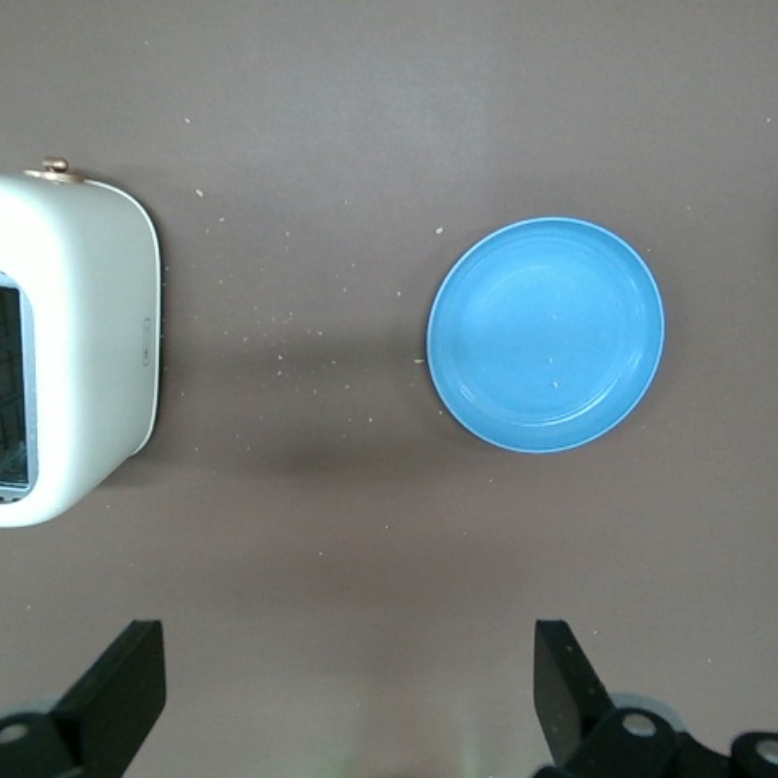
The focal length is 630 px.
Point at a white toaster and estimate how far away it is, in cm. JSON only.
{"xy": [7, 323], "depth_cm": 40.5}
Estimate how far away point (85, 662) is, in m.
0.623
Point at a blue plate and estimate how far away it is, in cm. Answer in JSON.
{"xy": [547, 333], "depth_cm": 53.8}
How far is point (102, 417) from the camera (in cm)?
42.8
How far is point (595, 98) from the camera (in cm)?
49.4
